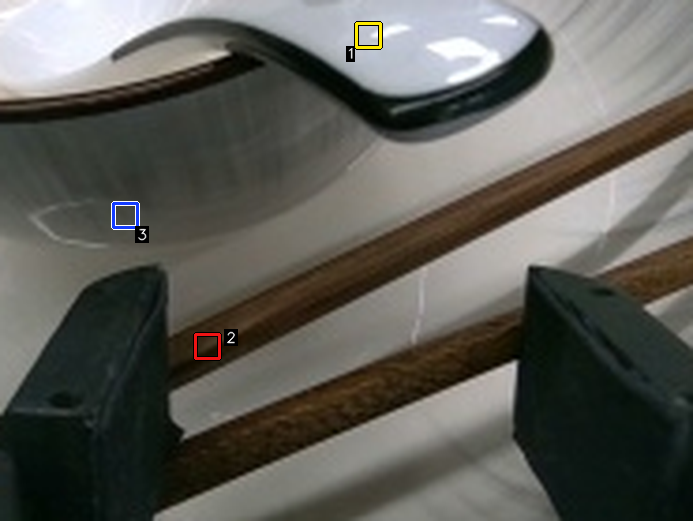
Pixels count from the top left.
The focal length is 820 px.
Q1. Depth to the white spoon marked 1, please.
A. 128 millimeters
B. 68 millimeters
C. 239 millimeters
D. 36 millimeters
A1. B

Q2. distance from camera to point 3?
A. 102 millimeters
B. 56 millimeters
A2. A

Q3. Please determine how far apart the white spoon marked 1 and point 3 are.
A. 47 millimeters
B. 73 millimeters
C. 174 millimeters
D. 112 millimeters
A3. A

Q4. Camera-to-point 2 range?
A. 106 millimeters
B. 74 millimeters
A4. A

